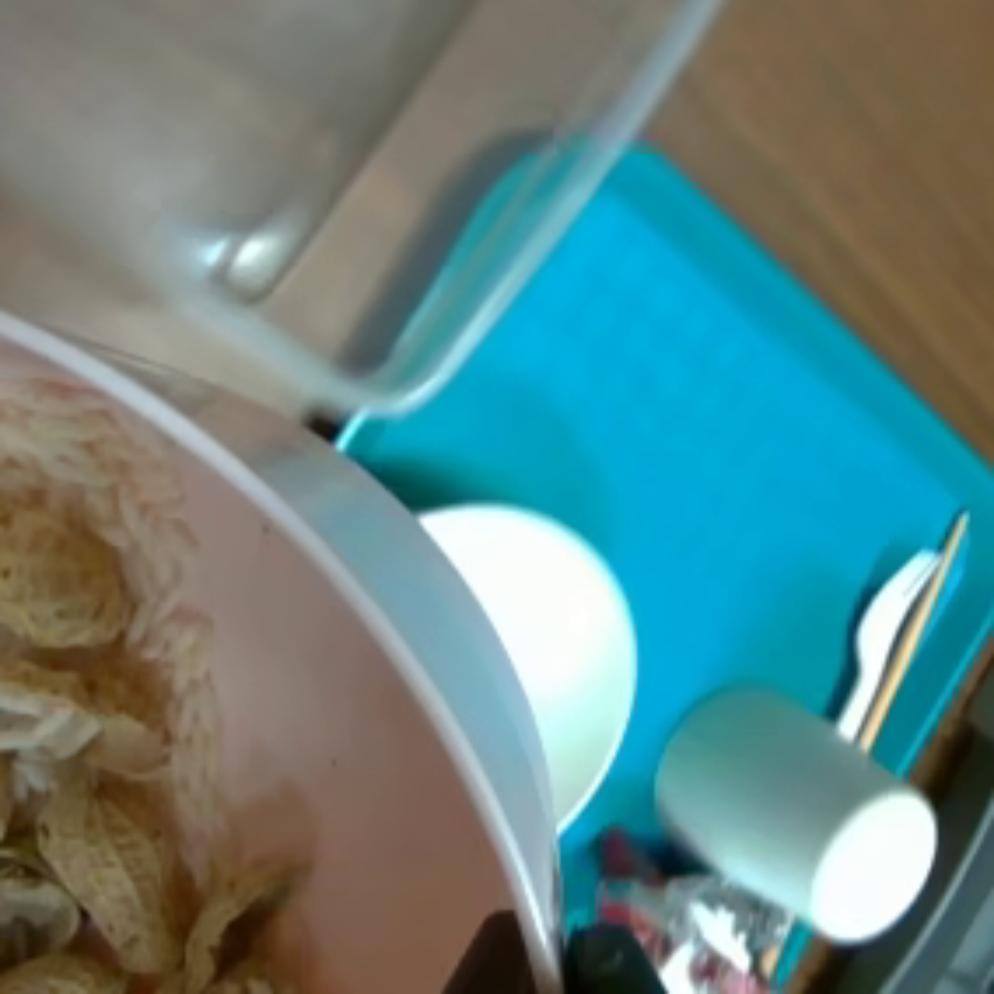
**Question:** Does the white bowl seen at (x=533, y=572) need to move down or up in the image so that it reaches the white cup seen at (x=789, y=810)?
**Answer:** down

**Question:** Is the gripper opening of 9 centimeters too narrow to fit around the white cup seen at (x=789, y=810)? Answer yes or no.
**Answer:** no

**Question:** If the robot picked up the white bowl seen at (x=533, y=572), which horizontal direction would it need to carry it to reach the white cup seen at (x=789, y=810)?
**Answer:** right

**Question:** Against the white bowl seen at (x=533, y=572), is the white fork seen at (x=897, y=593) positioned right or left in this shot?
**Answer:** right

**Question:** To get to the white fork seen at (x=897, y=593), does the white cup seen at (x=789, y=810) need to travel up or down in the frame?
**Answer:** up

